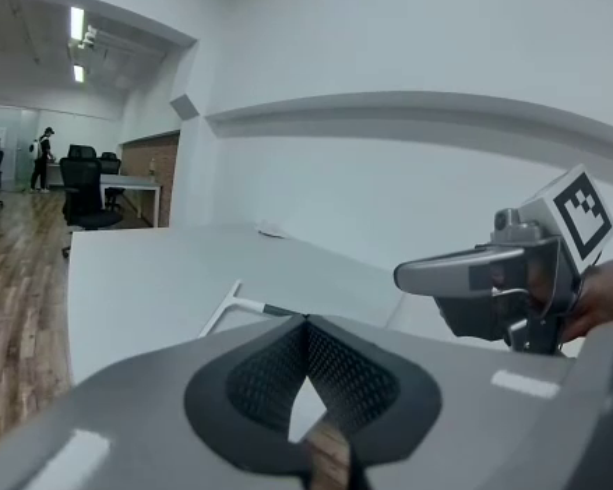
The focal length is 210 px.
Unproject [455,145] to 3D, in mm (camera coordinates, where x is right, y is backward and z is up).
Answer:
(617, -689, 387)

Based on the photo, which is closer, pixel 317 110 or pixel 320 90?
pixel 320 90

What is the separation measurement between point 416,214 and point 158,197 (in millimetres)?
3071

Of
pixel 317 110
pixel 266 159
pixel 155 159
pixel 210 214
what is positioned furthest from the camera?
pixel 155 159

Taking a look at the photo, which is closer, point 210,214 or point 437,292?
point 437,292

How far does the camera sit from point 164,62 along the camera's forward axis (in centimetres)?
227.0

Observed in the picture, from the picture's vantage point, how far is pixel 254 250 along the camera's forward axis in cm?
89.6

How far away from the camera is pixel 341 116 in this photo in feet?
3.11

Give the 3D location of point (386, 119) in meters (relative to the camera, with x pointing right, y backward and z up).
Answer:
(0.375, -0.830, 0.575)

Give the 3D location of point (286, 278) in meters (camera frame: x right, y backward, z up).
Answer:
(-0.065, -0.702, -0.112)

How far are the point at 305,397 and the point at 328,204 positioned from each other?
0.89 meters

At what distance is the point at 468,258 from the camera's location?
0.462ft

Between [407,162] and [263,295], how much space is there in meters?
0.78

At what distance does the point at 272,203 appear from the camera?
4.215 feet

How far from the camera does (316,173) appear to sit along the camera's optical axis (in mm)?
1082

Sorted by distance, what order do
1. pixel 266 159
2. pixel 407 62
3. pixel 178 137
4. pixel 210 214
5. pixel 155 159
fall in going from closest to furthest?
pixel 407 62, pixel 266 159, pixel 210 214, pixel 178 137, pixel 155 159

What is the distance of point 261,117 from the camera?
1255 mm

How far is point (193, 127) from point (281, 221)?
1.17 metres

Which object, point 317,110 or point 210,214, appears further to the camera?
point 210,214

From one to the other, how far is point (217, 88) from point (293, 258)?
1478mm

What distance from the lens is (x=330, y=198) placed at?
1.06 m

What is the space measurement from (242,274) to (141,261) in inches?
13.16

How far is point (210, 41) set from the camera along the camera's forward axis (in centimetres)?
117.6
